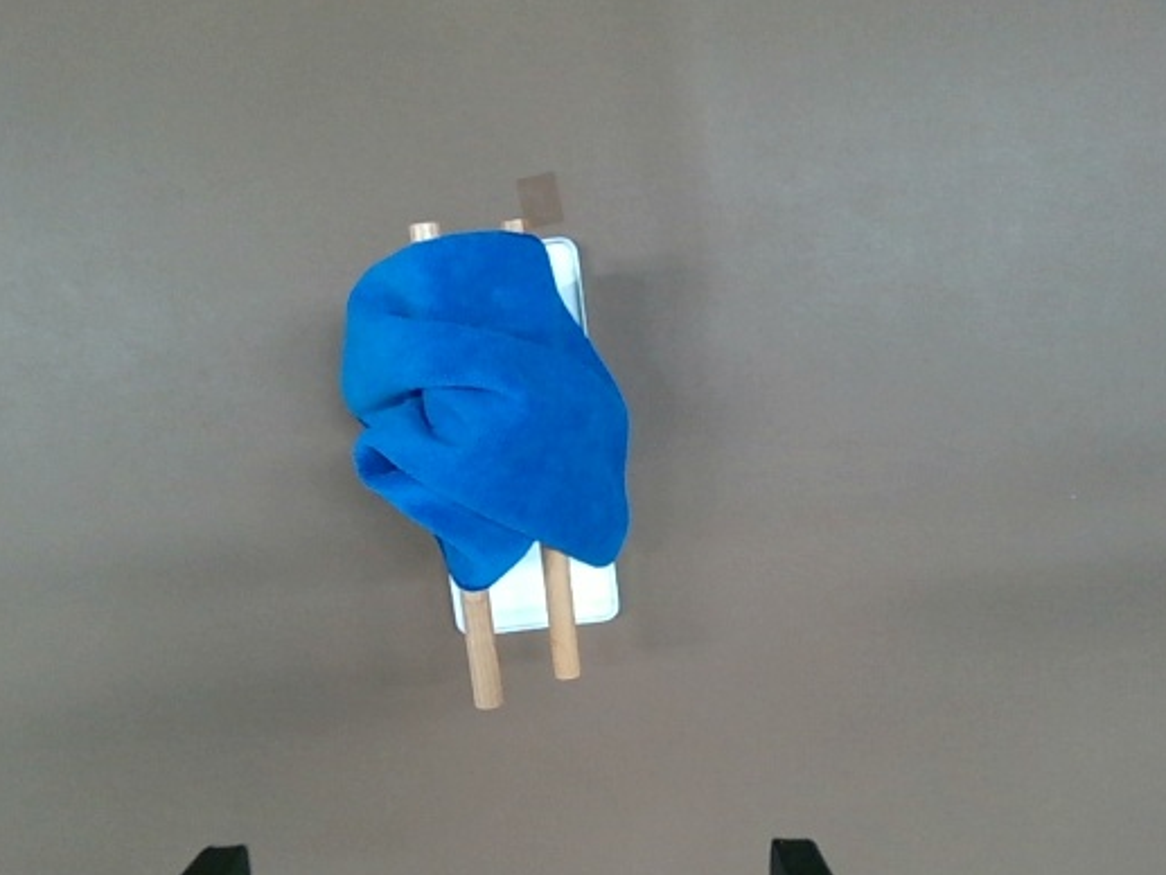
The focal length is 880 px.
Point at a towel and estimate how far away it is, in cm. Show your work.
Position in the image: (486, 400)
Edges: (451, 235), (515, 562)
Apparent size = sqrt((515 - 451)^2 + (562 - 235)^2) = 333 px
Actual size: about 15.7 cm
Distance from the camera = focal length * actual size / apparent size = 880 * 15.7 / 333 = 41.5 cm
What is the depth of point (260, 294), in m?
0.535
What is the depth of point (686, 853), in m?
0.604
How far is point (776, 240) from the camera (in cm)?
52.7
